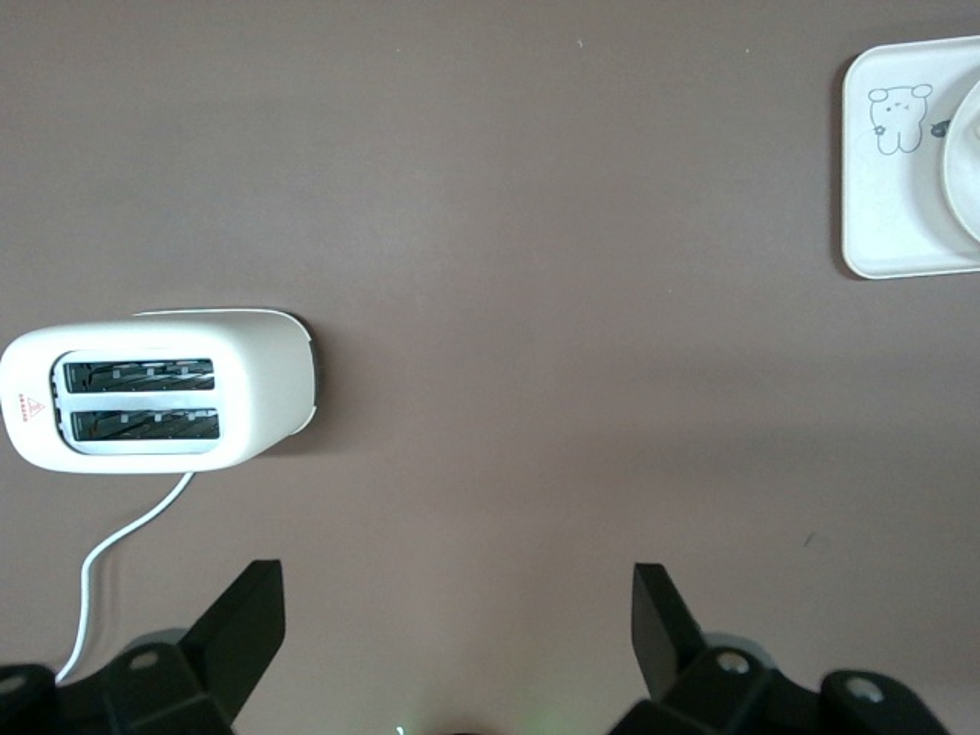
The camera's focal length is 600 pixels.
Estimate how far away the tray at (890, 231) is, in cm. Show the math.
True size ≈ 22.1 cm
Edges: (910, 43), (910, 276)
Size in the image = 276 - 43 = 233 px
Depth = focal length × true size / size in the image = 600 × 22.1 / 233 = 56.9 cm
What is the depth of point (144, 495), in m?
0.665
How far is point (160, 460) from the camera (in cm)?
48.7
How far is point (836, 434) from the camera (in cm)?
62.4
